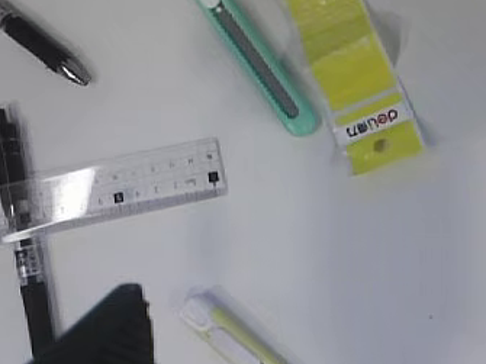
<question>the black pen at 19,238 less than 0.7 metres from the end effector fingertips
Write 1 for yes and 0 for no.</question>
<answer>1</answer>
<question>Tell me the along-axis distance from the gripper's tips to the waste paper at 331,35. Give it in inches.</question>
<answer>9 inches</answer>
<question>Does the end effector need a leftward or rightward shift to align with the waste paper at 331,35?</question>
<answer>right</answer>
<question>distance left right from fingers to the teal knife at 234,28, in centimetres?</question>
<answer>4 centimetres left</answer>
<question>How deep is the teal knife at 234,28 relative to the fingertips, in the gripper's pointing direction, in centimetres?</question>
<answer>25 centimetres</answer>
